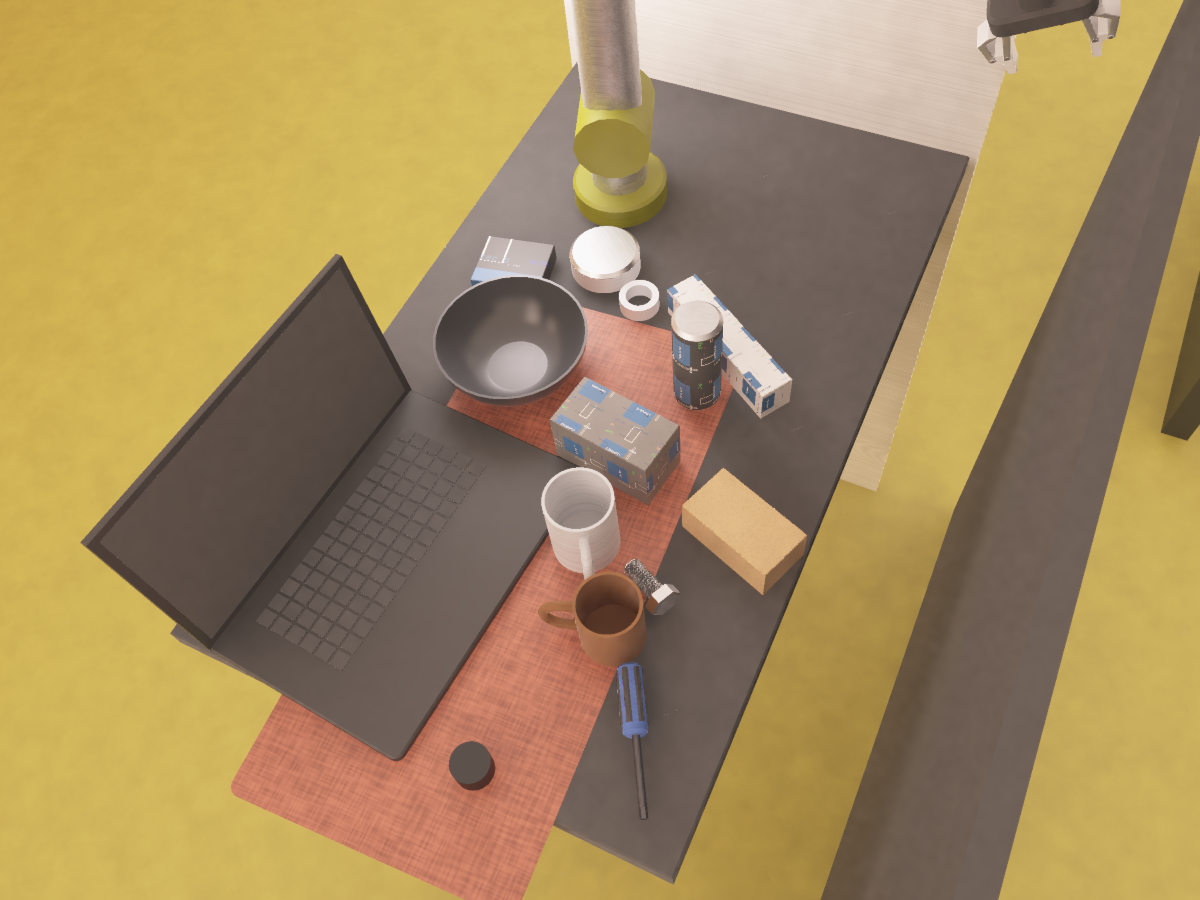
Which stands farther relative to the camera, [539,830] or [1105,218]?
[1105,218]

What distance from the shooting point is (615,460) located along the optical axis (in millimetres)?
1049

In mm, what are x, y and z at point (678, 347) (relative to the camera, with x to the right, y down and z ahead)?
(81, -106, 1058)

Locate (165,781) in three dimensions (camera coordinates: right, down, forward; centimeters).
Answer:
(-79.0, 60.3, 186.5)

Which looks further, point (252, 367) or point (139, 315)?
point (139, 315)

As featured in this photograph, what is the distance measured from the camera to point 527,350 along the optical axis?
47.44 inches

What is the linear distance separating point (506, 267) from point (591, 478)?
0.354m

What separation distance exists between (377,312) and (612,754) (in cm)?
166.3

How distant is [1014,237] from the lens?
2.372 meters

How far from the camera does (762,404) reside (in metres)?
1.111

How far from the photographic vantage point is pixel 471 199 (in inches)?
101.50

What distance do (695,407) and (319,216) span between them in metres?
1.752

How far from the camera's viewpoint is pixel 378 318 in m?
2.399

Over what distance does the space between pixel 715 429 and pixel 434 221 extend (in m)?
1.611

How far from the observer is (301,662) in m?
1.014

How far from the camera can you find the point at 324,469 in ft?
3.578

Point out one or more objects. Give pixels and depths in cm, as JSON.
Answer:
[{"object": "bolt", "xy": [652, 588], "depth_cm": 101.4}]

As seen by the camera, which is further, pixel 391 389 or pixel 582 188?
pixel 582 188
